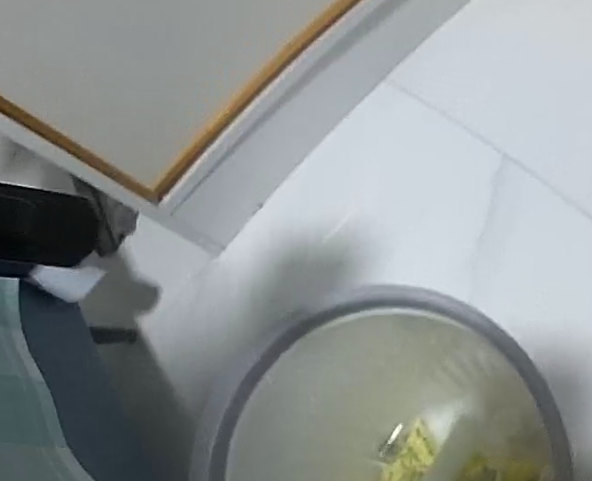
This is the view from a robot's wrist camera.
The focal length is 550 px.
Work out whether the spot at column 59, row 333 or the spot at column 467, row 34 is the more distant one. the spot at column 467, row 34
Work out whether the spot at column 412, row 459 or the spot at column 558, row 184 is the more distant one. the spot at column 558, row 184
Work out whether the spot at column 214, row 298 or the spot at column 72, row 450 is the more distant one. the spot at column 214, row 298
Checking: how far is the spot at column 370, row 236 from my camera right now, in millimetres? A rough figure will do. ~580 millimetres
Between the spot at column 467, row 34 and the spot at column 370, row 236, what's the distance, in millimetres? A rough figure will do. ~293 millimetres
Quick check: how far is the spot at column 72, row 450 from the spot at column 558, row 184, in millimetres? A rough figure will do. ~503 millimetres
